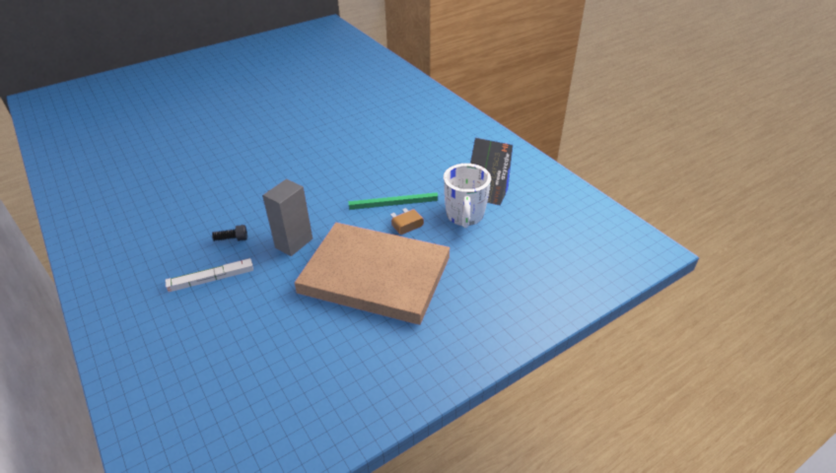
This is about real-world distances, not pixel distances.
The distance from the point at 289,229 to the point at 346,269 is 10.6 cm.
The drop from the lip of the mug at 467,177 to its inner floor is 6.8 cm.
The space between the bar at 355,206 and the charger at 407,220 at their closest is 2.4 cm.
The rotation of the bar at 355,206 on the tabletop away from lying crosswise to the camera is 8°.
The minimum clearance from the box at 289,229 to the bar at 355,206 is 8.6 cm.
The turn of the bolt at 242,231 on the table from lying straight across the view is 11°.
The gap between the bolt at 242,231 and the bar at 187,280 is 4.8 cm.
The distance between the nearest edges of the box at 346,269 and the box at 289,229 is 2.9 cm.
